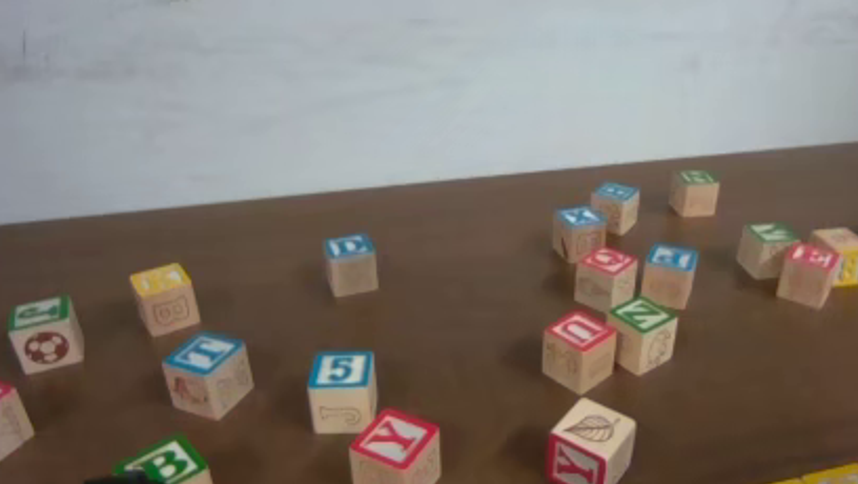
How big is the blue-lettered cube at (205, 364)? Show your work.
Actual size ≈ 4.5 cm
Edge pixels: (199, 335), (217, 418)
Size in pixels = √((217 - 199)² + (418 - 335)²) = 85 px
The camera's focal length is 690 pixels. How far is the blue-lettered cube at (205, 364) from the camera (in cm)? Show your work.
Distance from the camera = focal length · actual size / size in pixels = 690 · 4.5 / 85 = 36.5 cm
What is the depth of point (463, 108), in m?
0.615
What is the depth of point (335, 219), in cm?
56.7
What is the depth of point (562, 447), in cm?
31.2
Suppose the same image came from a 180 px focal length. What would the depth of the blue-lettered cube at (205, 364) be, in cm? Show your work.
Distance from the camera = focal length · actual size / size in pixels = 180 · 4.5 / 85 = 9.5 cm
